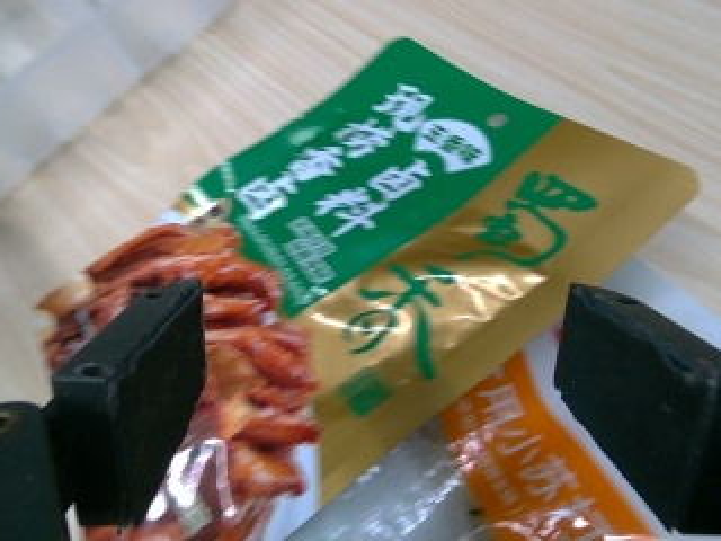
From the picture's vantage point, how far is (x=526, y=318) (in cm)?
15.6

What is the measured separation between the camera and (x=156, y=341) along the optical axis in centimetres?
7.5

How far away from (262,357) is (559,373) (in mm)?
101

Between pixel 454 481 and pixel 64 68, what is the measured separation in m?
0.24

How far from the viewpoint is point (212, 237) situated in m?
0.21

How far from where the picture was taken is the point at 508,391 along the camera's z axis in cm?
16.7

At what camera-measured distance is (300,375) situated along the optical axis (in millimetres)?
163

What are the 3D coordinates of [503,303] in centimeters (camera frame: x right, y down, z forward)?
(4.6, 1.1, 16.1)

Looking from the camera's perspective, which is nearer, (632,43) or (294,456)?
(294,456)

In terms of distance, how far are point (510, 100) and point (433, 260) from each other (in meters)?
0.09

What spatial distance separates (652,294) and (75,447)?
18.0cm

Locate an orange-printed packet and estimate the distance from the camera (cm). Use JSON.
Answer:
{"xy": [521, 474], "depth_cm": 15.0}

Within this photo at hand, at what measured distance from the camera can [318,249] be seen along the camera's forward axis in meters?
0.19

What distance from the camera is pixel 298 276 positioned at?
0.18 m

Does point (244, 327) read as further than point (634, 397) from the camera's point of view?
Yes

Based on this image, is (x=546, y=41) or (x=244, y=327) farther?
(x=546, y=41)

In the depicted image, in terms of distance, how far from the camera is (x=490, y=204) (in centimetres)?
18.6

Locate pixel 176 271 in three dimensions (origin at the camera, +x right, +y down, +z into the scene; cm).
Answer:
(-7.8, 0.0, 20.2)
